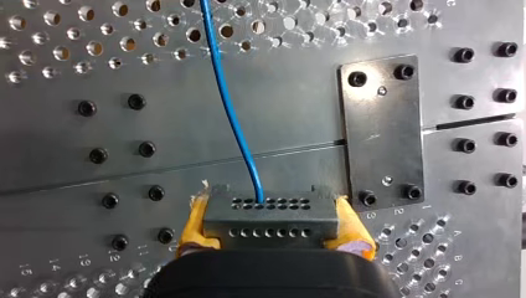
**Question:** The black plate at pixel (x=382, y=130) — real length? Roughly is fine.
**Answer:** Around 4 inches.

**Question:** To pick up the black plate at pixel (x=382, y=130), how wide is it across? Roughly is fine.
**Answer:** Around 2 inches.

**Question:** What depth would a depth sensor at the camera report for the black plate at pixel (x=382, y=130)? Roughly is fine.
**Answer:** Around 10 inches.

